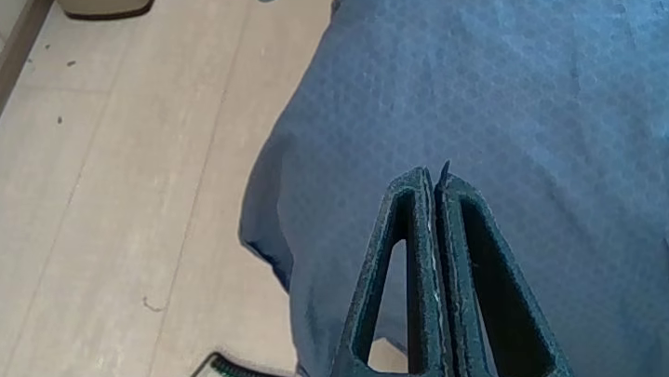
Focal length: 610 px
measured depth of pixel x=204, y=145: 110.3 centimetres.
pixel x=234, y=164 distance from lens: 107.9 centimetres.
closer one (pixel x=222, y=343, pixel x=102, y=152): Pixel x=222, y=343.
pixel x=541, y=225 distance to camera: 30.7 centimetres.
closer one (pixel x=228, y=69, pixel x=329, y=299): Pixel x=329, y=299.
